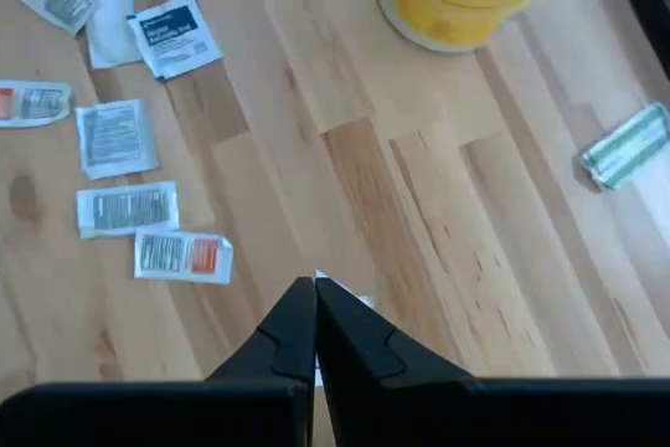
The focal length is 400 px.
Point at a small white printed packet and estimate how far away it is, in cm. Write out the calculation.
Location: (13, 103)
Opposite edges: (21, 81), (21, 127)
Size in pixels = 127 - 81 = 46 px
True size ≈ 3.2 cm
Distance = focal length · true size / size in pixels = 400 · 3.2 / 46 = 27.8 cm
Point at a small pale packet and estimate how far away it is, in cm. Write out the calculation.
Location: (119, 210)
Opposite edges: (78, 215), (176, 205)
Size in pixels = √((176 - 78)² + (215 - 205)²) = 99 px
True size ≈ 6.3 cm
Distance = focal length · true size / size in pixels = 400 · 6.3 / 99 = 25.5 cm
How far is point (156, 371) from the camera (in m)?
0.255
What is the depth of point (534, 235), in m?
0.290
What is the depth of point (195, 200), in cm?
26.9
